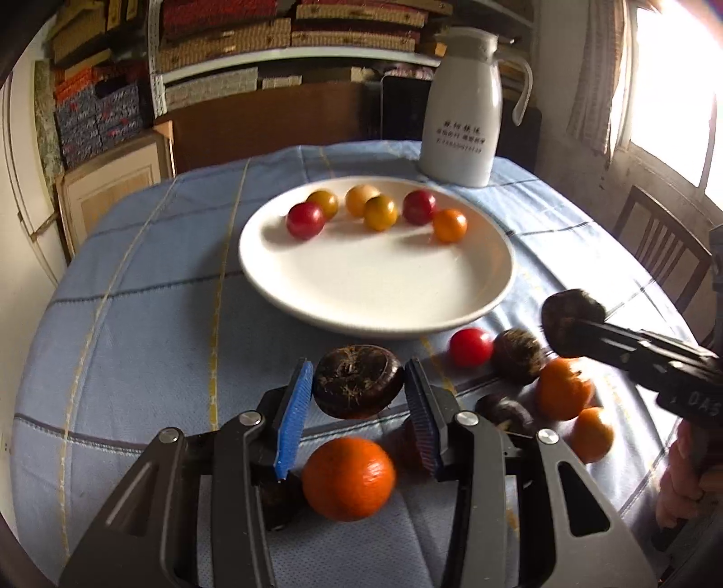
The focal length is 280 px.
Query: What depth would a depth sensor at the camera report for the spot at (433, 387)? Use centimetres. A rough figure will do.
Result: Roughly 10 cm.
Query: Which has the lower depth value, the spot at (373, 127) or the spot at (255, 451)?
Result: The spot at (255, 451).
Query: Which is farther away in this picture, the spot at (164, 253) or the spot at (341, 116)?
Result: The spot at (341, 116).
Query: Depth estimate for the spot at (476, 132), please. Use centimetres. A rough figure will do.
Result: Roughly 37 cm.
